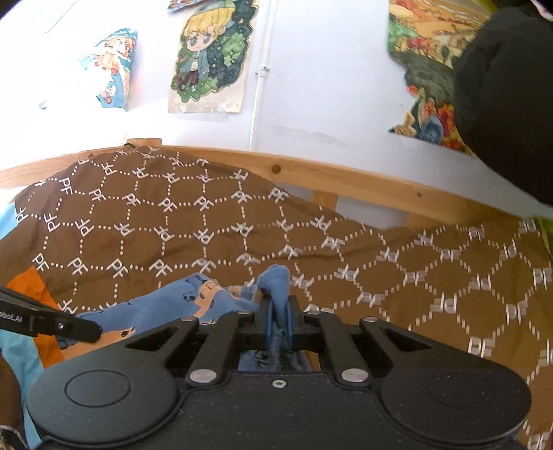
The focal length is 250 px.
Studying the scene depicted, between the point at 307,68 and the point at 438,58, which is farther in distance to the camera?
the point at 307,68

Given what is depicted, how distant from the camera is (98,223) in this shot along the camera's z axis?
0.361m

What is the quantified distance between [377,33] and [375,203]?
1.262 ft

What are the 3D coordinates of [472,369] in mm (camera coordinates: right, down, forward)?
(51, 35, 48)

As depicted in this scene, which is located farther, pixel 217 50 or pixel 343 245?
pixel 217 50

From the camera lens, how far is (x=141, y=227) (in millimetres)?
401

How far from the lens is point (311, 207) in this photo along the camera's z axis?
0.499m

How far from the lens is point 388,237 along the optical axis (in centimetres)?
40.6

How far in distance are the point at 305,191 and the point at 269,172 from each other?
8.6 centimetres

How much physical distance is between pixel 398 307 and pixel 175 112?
736 millimetres

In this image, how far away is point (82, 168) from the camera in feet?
1.268

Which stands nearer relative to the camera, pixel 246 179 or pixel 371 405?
pixel 371 405

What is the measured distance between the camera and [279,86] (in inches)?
20.60

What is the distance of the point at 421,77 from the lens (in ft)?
1.303

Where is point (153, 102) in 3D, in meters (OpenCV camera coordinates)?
(-0.401, -0.434, 0.670)

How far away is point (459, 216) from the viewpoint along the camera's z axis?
1.296 feet

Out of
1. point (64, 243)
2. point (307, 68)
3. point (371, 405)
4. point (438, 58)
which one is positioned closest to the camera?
point (371, 405)

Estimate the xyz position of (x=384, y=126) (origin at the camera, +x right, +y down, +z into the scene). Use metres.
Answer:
(0.217, -0.233, 0.469)

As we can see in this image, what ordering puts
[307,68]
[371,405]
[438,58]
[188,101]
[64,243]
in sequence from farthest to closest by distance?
[188,101] → [307,68] → [438,58] → [64,243] → [371,405]

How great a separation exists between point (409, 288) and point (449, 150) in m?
0.328

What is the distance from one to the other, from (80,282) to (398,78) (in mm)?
693

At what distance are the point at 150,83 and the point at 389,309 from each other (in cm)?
88.8

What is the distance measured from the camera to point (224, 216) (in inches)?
18.64
